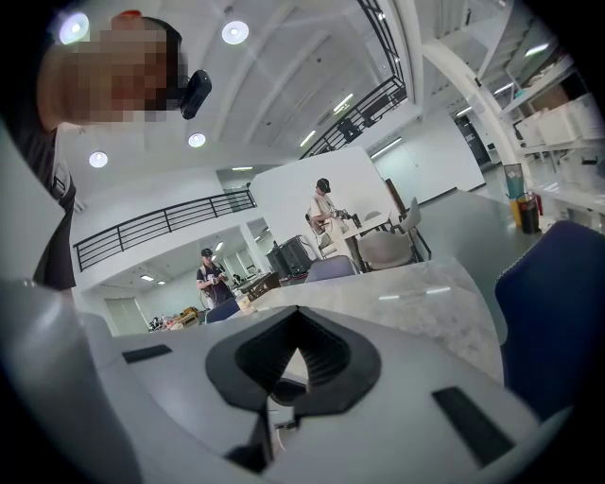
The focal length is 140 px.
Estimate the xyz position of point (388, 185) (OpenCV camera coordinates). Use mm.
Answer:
(2393, -1456, 3441)

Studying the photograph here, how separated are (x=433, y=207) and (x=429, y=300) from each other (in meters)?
4.564

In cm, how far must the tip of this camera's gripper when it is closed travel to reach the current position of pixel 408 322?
30.0

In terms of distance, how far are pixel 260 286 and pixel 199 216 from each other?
11.247ft

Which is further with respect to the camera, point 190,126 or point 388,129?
point 190,126

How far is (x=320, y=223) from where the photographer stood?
6.950 ft

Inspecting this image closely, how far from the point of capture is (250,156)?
5.716m

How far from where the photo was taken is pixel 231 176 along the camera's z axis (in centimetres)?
564.3

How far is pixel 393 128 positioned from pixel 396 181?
1.900m

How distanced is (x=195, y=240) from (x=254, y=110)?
5227 mm

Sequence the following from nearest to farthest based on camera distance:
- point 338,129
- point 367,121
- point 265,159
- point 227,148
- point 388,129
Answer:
point 388,129 < point 367,121 < point 338,129 < point 227,148 < point 265,159

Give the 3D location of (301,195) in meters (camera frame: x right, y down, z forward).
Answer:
(-0.019, -1.146, 3.664)

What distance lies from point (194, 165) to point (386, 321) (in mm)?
6379

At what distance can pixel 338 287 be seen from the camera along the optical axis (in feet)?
1.941

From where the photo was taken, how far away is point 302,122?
19.200 ft

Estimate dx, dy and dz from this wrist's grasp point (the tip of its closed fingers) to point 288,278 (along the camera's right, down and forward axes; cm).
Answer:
(-38.1, 113.3, 405.9)

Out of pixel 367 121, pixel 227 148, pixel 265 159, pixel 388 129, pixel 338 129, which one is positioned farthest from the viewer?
pixel 265 159

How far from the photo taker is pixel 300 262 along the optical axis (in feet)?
11.817

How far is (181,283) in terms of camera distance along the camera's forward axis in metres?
6.387

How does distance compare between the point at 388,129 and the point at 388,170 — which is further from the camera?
the point at 388,170

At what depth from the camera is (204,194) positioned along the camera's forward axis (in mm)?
4283

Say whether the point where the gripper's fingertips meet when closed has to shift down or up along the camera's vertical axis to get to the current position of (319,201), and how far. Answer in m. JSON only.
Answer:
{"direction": "up", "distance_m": 0.613}

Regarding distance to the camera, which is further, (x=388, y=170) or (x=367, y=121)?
(x=388, y=170)

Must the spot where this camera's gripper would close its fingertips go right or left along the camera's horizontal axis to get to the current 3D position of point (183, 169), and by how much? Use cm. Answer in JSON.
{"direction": "left", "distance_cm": 418.5}

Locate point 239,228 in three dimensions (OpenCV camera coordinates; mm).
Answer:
(-2164, -363, 4739)

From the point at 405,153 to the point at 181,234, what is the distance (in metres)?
7.295

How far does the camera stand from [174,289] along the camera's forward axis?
19.724 feet
